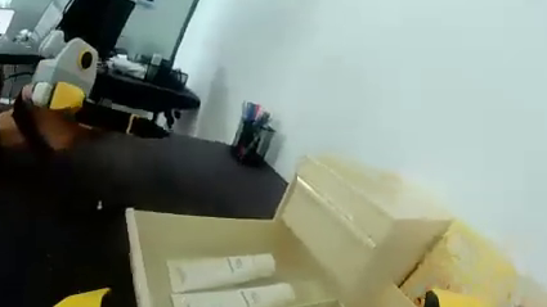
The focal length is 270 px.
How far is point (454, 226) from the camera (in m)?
0.262
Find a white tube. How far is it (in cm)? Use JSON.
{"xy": [197, 274], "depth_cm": 24.6}
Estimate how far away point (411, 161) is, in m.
0.401
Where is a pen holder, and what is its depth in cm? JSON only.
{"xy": [252, 141], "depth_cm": 66.5}
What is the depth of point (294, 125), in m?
0.669
